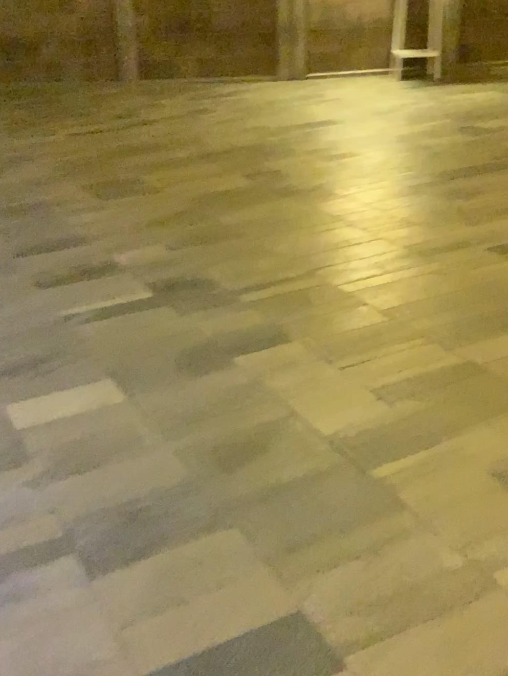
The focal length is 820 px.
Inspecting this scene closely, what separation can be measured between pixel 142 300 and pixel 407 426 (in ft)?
5.03

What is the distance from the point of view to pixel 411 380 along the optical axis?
294 cm

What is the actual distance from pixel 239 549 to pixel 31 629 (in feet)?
1.81

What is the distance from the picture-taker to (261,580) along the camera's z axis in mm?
2002

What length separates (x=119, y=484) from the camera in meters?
2.41

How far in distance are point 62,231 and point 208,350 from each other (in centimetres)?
191

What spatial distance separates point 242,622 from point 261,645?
8 centimetres

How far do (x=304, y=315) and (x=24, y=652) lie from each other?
6.64ft

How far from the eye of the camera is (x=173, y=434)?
8.72ft

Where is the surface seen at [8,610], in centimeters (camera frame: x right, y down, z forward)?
(-59, 65, 193)

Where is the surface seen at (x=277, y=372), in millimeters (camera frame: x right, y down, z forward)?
(87, 131, 3041)

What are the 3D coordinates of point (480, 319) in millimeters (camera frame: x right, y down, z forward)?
(941, -77, 3398)

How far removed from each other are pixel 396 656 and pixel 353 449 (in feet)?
2.83

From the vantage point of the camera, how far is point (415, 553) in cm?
207

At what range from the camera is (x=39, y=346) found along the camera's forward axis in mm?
3306

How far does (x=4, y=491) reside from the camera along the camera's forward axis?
238 centimetres

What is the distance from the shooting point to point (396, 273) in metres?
3.93

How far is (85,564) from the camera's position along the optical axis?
2072 mm
